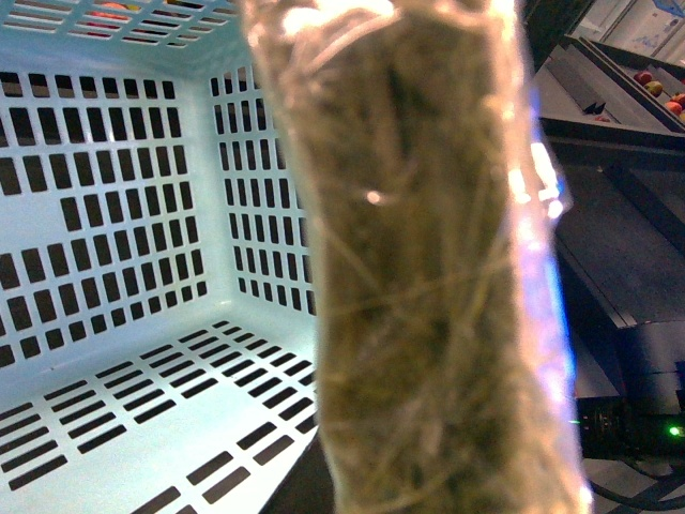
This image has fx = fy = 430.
The distance between the lens and the spot at pixel (125, 232) is 31.5 cm.
A string stretched from the spot at pixel (125, 232) to the spot at pixel (116, 207) would measure 2.0 cm.
The estimated depth of the spot at pixel (116, 213) from the camera is 30.7 cm.
The spot at pixel (245, 432) sits 25.0 cm from the camera.
The estimated depth of the spot at pixel (179, 410) from the camera is 26.5 cm.
